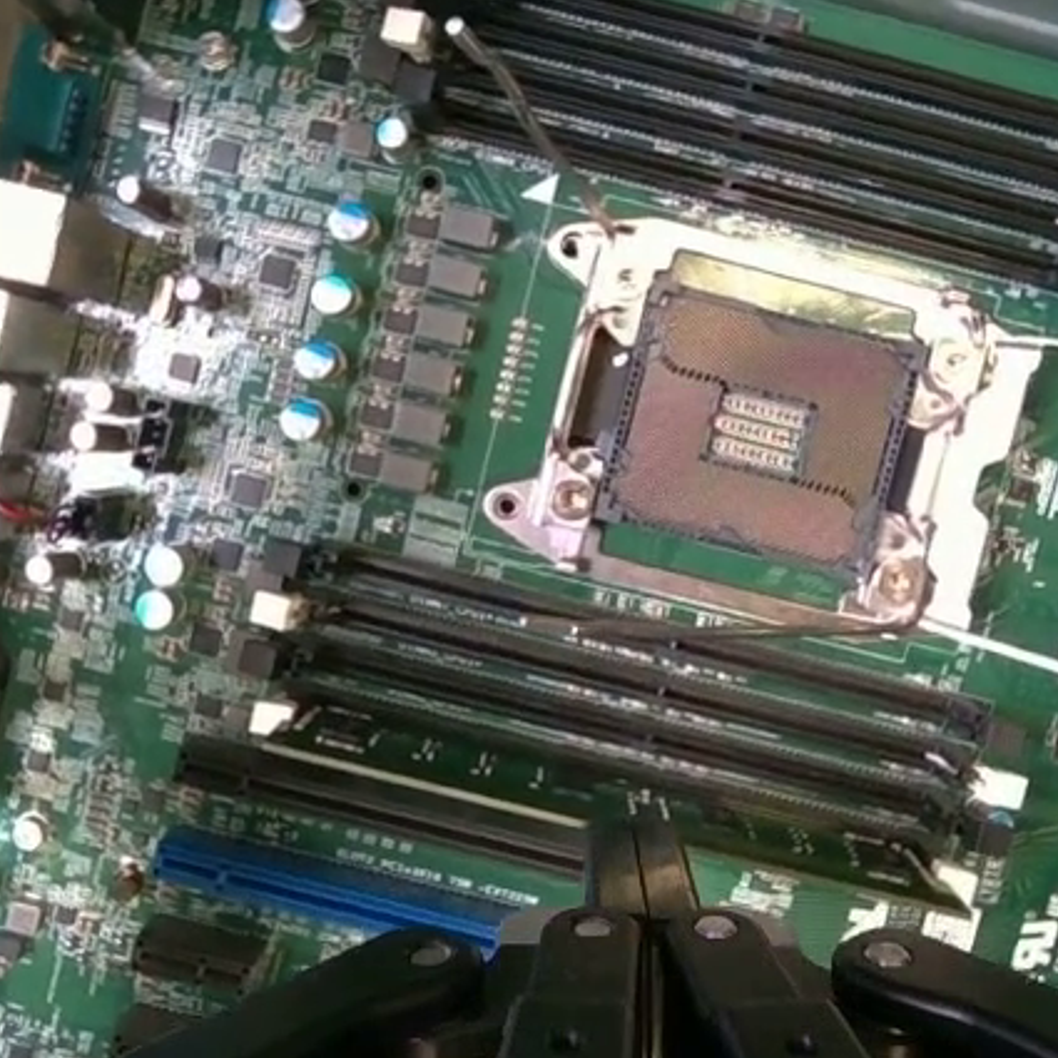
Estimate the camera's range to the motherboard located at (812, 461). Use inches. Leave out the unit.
8.1
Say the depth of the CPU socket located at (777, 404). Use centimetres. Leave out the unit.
20.7
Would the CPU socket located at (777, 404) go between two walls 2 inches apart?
no
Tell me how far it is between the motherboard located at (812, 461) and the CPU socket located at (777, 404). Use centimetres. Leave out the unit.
1.4
